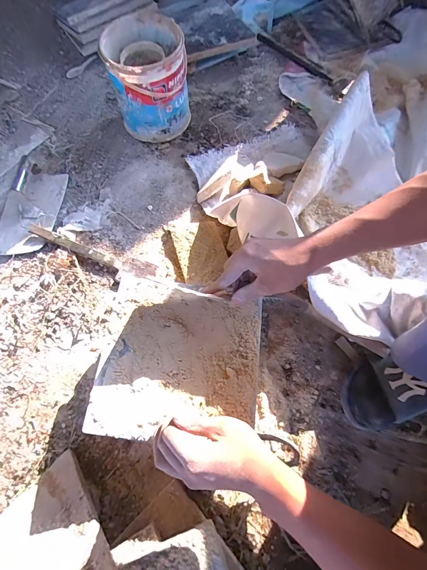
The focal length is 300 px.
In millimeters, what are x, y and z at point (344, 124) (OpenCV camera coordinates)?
(273, -334, 614)

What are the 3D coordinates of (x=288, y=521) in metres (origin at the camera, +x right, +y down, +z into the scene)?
(0.075, 0.236, 0.296)

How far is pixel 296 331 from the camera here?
57.3 centimetres

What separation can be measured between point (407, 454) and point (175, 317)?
1.449 ft

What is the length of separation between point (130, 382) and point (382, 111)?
0.890m

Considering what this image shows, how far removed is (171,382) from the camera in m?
0.416

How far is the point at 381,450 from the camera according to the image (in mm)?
492

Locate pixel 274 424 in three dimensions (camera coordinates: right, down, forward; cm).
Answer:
(10.4, 23.7, 50.6)

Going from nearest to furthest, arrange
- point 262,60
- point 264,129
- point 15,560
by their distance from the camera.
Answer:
1. point 15,560
2. point 264,129
3. point 262,60

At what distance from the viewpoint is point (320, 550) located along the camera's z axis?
276 millimetres

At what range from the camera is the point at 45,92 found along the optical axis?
84.6cm

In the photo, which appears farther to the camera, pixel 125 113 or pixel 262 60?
pixel 262 60

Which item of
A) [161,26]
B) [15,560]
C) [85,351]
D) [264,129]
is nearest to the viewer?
[15,560]

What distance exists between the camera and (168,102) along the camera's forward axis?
672mm

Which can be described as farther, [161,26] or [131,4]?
[131,4]

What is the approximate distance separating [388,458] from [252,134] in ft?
2.472

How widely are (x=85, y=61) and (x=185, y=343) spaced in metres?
0.933

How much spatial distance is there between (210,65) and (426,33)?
2.035ft

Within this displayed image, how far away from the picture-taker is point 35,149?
77.5 centimetres

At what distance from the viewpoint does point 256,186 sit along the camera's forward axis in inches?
25.82

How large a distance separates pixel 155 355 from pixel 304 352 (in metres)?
0.288

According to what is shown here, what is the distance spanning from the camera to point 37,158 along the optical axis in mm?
765
